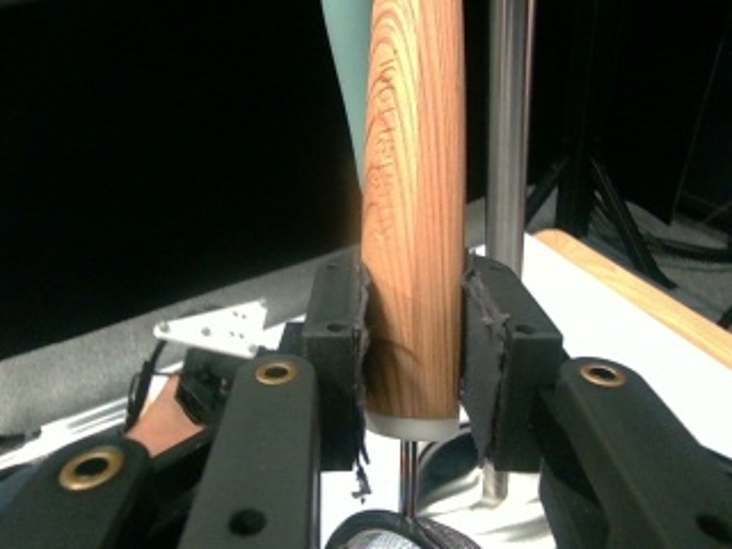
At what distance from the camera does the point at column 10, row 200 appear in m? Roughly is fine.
1.0 m.

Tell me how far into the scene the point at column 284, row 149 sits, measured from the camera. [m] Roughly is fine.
1.2 m.

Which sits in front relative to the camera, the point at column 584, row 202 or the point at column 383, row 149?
The point at column 383, row 149.

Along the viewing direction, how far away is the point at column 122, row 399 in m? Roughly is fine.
1.4 m.

